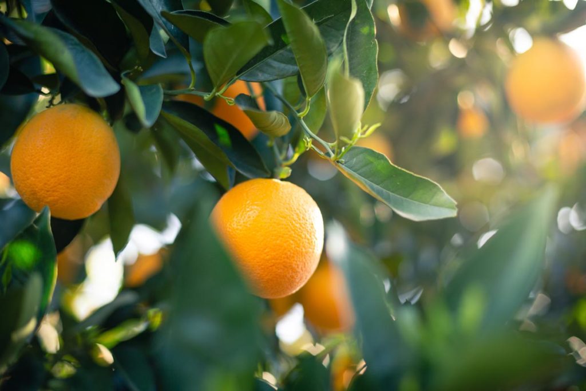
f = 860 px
Prompt: will need to grip the orange at column 270, row 234, how wide is it
No need to be exact.
Response: 74 millimeters

Prompt: The orange at column 270, row 234 and the shaded leaf at column 396, row 186: distance? No need to be exact.
Response: 84 millimeters

Prompt: Need depth of the orange at column 270, row 234 from the camera. No need to be exact.
Response: 524 millimeters

